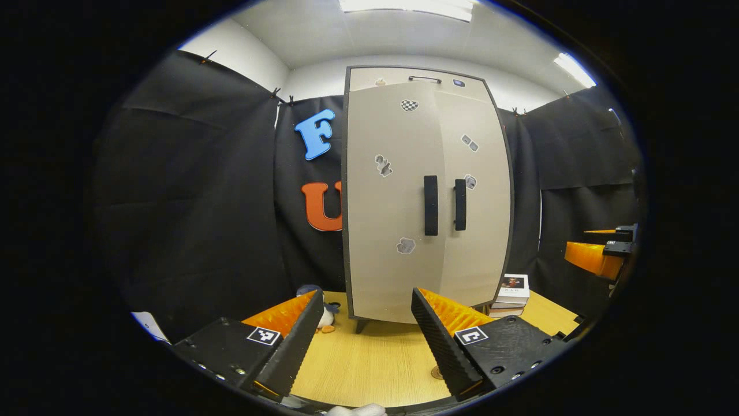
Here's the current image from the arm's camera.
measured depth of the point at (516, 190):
0.907 m
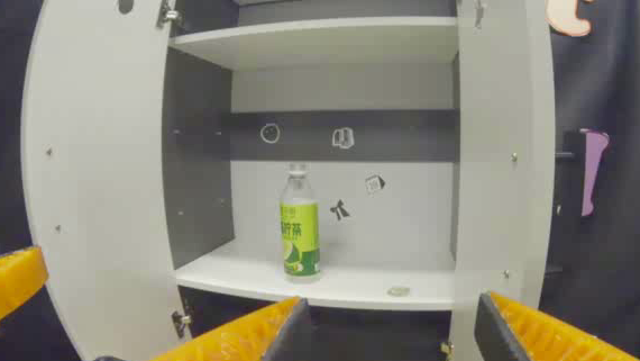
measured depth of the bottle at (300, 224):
0.573 m
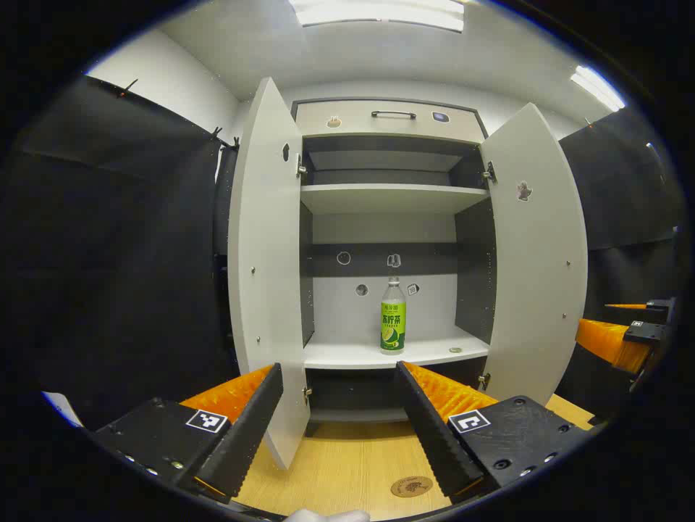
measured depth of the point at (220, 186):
0.956 m
